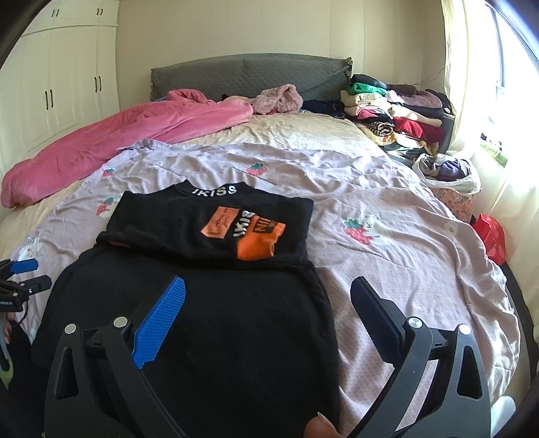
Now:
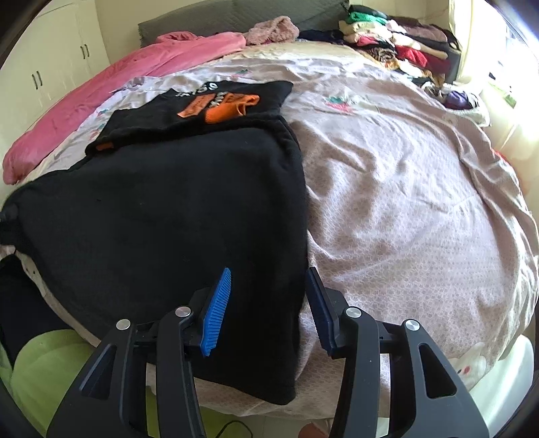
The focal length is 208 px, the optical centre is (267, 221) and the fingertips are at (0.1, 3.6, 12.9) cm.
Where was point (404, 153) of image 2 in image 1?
[411, 292]
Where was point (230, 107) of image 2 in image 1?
[262, 244]
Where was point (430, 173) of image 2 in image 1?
[430, 307]
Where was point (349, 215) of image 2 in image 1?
[368, 371]
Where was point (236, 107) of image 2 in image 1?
[269, 248]
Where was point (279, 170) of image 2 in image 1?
[318, 339]
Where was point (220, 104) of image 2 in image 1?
[247, 232]
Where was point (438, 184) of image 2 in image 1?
[435, 317]
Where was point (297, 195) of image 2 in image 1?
[333, 362]
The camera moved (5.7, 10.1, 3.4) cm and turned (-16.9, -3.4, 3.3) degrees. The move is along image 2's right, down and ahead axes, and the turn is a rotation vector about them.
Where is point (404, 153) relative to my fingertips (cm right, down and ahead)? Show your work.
Same point in image 1: (411, 292)
Lens distortion: too large to triangulate
Depth ~ 19.8 cm
Right of the camera ~ 16.2 cm
Down from the camera ~ -8.0 cm
From the fingertips = (right, down, depth) - fingertips = (16.2, -8.0, 19.8) - (0.1, 3.6, 12.9) = (16.1, -11.6, 6.9) cm
Between the fingers? no
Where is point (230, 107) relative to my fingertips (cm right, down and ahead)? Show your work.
Same point in image 1: (262, 244)
Lens distortion: too large to triangulate
Depth ~ 24.7 cm
Right of the camera ~ -5.0 cm
Down from the camera ~ -15.4 cm
From the fingertips = (right, down, depth) - fingertips = (-5.0, -15.4, 24.7) - (0.1, 3.6, 12.9) = (-5.1, -19.0, 11.8) cm
Between the fingers? no
